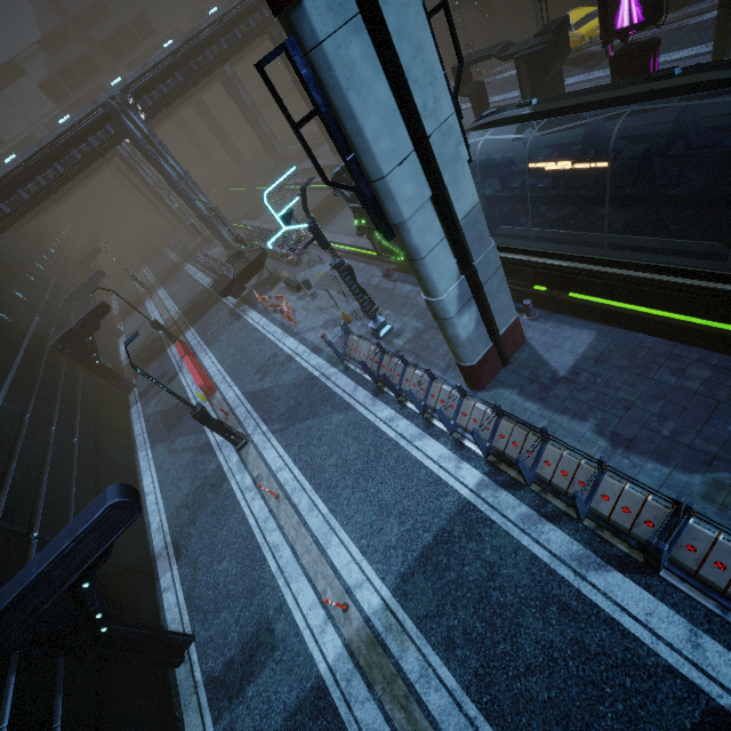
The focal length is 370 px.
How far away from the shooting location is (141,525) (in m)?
14.0

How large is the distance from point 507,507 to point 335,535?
15.2ft

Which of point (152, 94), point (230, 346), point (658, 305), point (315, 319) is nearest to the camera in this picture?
point (658, 305)

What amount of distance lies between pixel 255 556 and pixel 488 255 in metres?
10.6

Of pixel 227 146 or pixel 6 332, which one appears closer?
pixel 6 332

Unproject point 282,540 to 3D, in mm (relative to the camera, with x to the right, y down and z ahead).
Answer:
(-2446, 5179, 10797)

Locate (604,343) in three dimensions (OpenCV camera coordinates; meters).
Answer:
(6.34, -0.59, 9.68)

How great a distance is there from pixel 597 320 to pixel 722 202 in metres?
5.09

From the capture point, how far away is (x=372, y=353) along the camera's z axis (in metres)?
13.1

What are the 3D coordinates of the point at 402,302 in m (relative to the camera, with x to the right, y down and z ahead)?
(1.54, -2.64, 15.21)

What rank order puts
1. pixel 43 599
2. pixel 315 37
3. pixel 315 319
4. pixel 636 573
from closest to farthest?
pixel 315 37
pixel 636 573
pixel 43 599
pixel 315 319

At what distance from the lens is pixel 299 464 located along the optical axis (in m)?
12.3

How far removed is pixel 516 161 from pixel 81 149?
26.8 metres

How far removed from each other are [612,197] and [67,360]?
25608 millimetres

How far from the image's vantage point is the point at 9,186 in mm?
21984

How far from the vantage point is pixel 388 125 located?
6090 millimetres

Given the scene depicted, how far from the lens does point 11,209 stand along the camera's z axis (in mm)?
22703

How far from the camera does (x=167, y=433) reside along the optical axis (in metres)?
17.9

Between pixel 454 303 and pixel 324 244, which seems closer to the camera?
pixel 454 303

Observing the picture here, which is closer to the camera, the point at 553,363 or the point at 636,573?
the point at 636,573

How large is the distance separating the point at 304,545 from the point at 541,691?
6242 millimetres

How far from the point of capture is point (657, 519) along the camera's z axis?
255 inches

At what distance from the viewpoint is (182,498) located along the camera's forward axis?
46.8 feet
